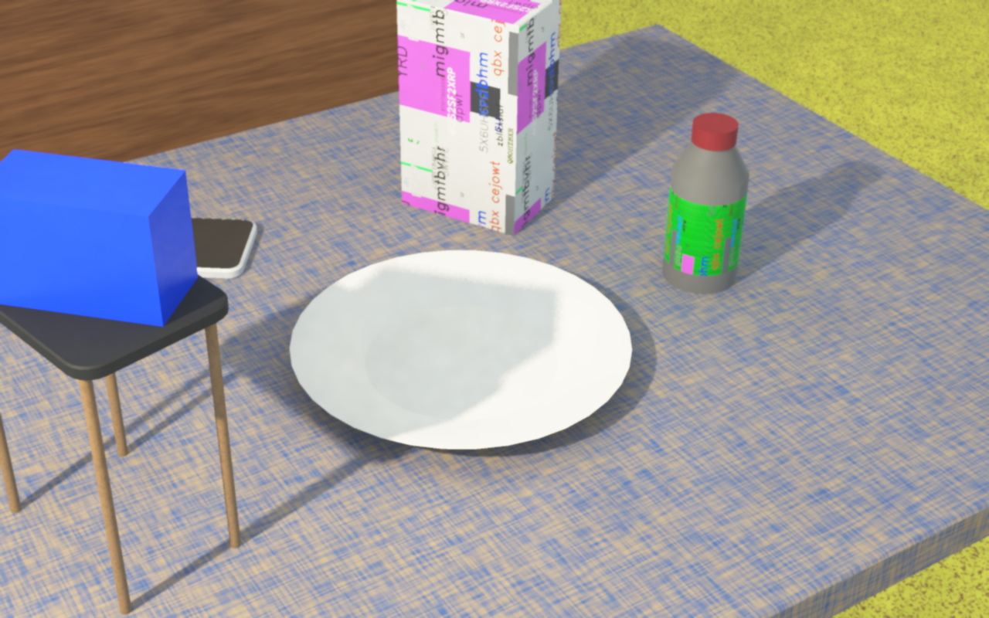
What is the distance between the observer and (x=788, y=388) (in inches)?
36.95

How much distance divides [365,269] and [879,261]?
0.367 m

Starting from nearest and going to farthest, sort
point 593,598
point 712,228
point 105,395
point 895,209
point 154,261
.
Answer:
point 154,261
point 593,598
point 105,395
point 712,228
point 895,209

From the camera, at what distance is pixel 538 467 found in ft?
2.861

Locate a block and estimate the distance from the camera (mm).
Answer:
(94, 237), 680 mm

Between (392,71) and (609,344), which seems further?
(392,71)

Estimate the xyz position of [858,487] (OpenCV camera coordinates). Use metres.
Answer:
(0.210, 0.103, 0.861)

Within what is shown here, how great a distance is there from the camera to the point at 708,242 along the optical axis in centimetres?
100.4

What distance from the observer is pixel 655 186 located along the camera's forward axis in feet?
3.776

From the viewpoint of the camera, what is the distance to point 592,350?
3.116 feet

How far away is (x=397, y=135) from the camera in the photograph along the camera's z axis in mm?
1216

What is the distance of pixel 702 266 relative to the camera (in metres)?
1.014

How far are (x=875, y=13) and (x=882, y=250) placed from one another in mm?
2791

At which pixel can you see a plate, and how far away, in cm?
(460, 349), 96.2 cm

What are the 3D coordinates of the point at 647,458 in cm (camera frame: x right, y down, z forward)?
(9.1, 8.8, 88.0)

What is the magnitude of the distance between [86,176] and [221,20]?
83.2 centimetres

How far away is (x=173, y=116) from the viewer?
1516 millimetres

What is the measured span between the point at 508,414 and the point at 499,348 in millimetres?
70

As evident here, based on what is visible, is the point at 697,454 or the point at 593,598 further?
the point at 697,454
